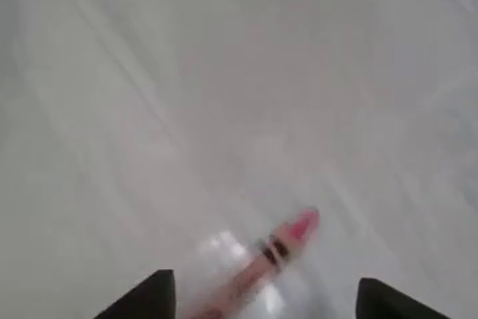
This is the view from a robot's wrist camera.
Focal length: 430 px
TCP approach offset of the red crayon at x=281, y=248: 34 millimeters.
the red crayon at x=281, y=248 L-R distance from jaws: Right by 7 millimeters.
